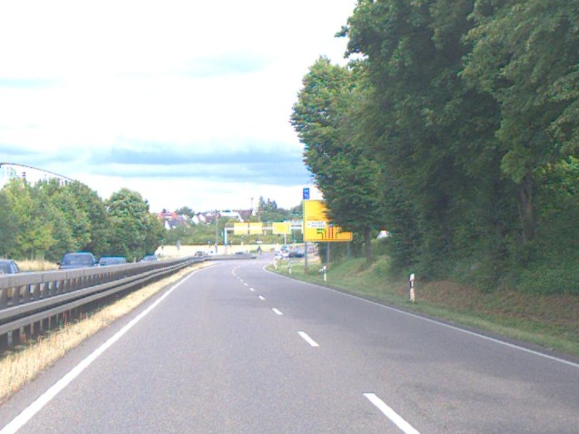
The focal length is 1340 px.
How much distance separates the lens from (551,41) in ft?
107

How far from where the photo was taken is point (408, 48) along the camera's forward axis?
43.5m

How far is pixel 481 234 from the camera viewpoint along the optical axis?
51.0m

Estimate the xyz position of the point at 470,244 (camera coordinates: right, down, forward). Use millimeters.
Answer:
(7725, 1144, 57890)

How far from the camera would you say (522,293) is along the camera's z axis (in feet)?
141

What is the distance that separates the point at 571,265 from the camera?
128 feet

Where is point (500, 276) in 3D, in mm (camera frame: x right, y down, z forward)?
(7717, 2075, 49651)

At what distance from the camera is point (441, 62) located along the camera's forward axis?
46.9 meters

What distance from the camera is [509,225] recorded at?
49.5 metres

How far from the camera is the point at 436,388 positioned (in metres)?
15.7

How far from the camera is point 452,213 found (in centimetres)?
6002

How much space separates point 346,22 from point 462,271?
48.1ft

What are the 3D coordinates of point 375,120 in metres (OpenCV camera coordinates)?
(3.63, -3.91, 57.24)

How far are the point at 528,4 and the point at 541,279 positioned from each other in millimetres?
10696
